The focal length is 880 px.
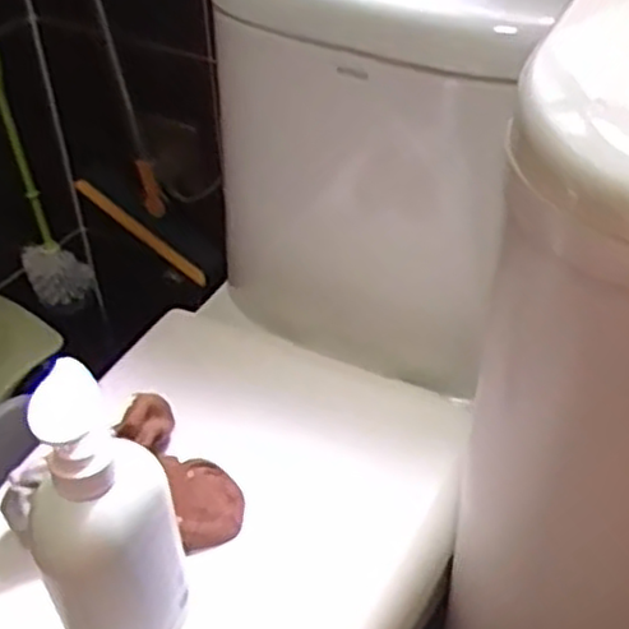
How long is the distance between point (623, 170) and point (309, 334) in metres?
0.589

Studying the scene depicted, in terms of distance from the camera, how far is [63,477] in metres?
0.463

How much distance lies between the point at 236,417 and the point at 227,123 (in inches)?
10.53

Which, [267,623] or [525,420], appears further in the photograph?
[267,623]

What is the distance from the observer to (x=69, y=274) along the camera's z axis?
1207 millimetres

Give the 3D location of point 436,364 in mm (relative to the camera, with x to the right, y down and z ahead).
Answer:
(123, 50, 878)

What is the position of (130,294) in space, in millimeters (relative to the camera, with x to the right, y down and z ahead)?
(-248, -27, 1201)

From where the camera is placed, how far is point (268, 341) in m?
0.835

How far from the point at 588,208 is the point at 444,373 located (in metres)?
0.500

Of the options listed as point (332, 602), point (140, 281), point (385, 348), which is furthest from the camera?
point (140, 281)

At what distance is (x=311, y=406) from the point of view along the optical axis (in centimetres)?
80.5

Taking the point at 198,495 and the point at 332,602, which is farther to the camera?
the point at 332,602

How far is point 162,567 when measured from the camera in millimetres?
506

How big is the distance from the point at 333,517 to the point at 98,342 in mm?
578

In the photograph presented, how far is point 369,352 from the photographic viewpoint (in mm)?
906

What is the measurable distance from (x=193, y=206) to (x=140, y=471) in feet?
2.160

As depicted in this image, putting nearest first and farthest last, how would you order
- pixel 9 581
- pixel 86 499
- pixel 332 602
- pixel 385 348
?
pixel 86 499 < pixel 9 581 < pixel 332 602 < pixel 385 348

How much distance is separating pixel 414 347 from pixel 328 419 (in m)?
0.142

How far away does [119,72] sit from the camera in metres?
1.158

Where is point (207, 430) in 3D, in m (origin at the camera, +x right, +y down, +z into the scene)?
(-0.098, 0.107, 0.805)

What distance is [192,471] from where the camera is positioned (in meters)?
0.679

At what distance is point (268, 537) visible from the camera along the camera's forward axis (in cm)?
78.2

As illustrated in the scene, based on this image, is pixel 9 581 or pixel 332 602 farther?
pixel 332 602
